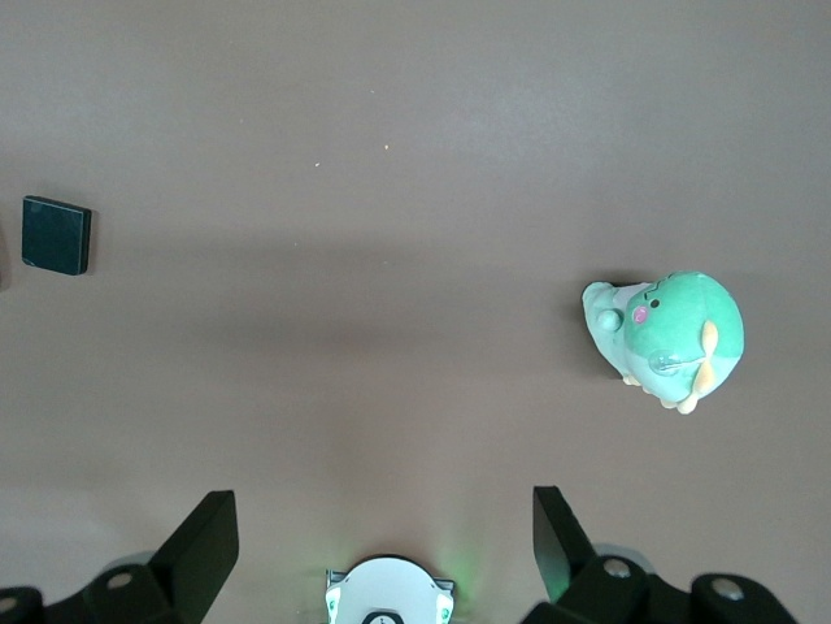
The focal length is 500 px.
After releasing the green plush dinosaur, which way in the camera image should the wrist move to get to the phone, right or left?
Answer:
left
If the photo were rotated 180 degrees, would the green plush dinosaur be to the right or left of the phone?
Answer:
left
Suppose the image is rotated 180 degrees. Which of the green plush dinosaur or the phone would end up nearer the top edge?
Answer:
the green plush dinosaur
